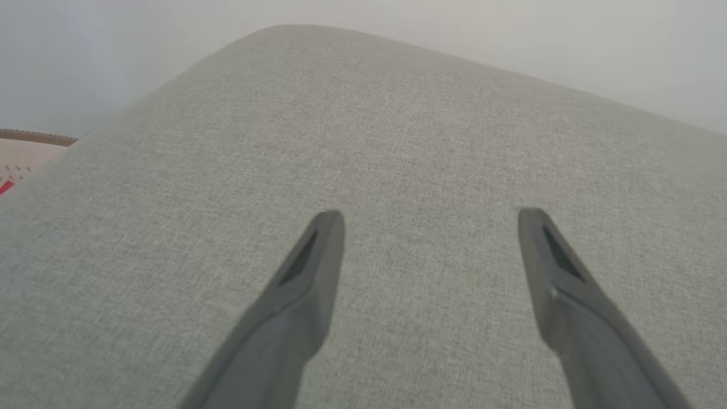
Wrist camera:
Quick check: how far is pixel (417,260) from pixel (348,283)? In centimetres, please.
Between pixel (417,260) and pixel (348,283), the distance is 3.8 cm.
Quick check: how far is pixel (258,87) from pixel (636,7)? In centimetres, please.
Between pixel (258,87) and pixel (636,7), the distance is 47.3 cm.
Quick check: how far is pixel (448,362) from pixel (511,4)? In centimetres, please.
Between pixel (448,362) and pixel (511,4), the distance is 48.6 cm.
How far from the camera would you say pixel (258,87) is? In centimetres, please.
Measured from the camera, pixel (258,87) is 34.6 cm away.
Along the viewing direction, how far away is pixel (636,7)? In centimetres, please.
Judging by eye, pixel (636,7) is 47.6 cm from the camera.
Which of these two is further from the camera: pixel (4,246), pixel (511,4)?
Between pixel (511,4) and pixel (4,246), the one that lies farther from the camera is pixel (511,4).
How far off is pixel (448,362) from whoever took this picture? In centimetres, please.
The camera sees pixel (448,362) at a depth of 20.1 cm.
